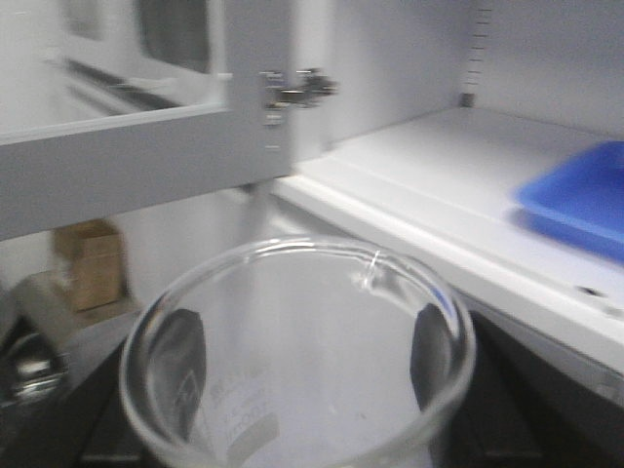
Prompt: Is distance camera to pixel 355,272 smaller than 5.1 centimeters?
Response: No.

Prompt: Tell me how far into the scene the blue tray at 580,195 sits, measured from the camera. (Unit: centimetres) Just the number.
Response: 52.0

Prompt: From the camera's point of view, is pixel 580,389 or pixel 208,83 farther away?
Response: pixel 208,83

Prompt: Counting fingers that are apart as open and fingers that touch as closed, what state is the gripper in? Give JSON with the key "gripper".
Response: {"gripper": "open"}

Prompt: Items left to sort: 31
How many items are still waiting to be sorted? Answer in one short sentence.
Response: There are 31 items left to sort.

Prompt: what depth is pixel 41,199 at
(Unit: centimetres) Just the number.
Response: 45.7

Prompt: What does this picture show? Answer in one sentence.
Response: A rounded, translucent whitish object sits in front of two dark gripper fingers, with an open cabinet holding a blue tray and a brown box in the background.

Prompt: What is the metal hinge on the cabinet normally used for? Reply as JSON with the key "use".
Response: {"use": "letting the door swing open and shut"}

